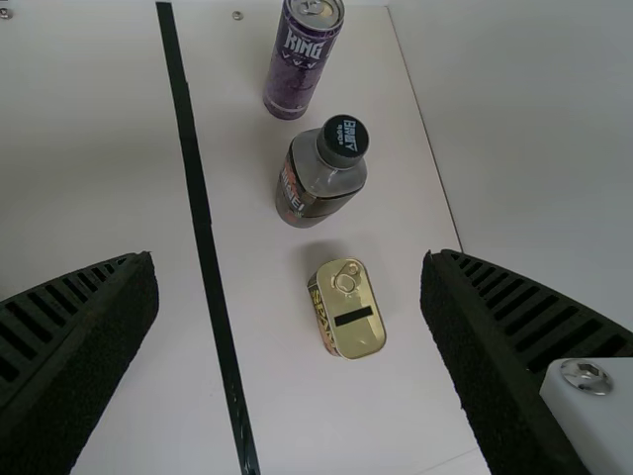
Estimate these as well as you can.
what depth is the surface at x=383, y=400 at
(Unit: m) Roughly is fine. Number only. 0.43
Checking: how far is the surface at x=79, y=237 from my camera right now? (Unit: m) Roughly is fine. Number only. 0.39
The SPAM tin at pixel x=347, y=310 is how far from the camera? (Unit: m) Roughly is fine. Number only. 0.39
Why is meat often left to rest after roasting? Resting helps the meat hold on to its juices when it is cut.
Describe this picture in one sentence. A purple can, a bottle with a dark cap and a gold-coloured tin stand on a white surface with a black stripe, with dark gripper fingers at both sides.
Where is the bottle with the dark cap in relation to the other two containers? The bottle is between the purple can and the gold-coloured tin.
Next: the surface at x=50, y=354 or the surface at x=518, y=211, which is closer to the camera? surface at x=50, y=354
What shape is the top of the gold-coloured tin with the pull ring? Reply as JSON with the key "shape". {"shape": "rounded rectangle"}
